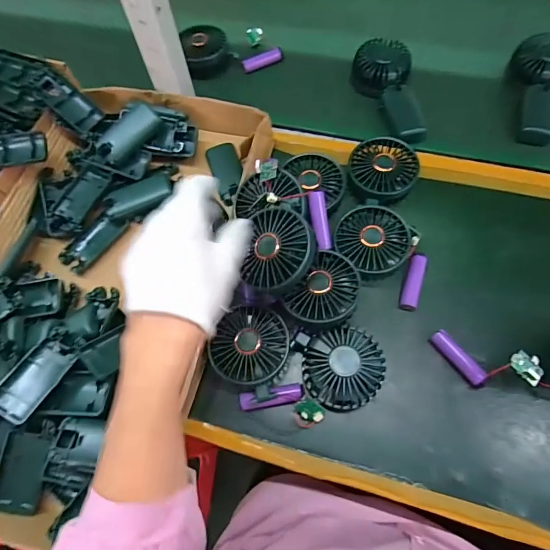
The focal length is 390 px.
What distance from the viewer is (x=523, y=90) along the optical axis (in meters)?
0.56

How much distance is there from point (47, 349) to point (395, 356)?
38.2 centimetres

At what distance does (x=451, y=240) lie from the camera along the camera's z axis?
1.626 ft

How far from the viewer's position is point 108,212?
504 millimetres

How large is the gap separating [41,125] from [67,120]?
35 mm

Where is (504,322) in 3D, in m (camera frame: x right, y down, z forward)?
(0.257, 0.054, 0.435)

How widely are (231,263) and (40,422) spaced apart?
0.26m

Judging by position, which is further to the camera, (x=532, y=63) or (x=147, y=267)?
(x=532, y=63)

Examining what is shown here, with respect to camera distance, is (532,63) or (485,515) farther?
(532,63)

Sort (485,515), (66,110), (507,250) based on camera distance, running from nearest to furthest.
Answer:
(485,515) < (507,250) < (66,110)

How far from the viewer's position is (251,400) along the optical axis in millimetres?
407

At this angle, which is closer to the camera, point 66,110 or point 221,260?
point 221,260

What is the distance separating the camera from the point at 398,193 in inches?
18.78

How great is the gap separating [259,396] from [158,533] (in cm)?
15.7

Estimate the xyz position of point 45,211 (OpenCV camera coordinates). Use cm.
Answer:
(-29.7, -8.2, 50.2)

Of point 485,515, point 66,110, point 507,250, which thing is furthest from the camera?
point 66,110

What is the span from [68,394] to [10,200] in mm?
271

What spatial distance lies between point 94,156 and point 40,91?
10.7 cm

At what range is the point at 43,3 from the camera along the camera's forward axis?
3.470ft

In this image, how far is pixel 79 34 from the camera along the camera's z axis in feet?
2.64

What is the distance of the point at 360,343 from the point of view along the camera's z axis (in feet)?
1.34

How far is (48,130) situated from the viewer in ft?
1.75

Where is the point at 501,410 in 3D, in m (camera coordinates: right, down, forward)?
(0.236, 0.141, 0.404)
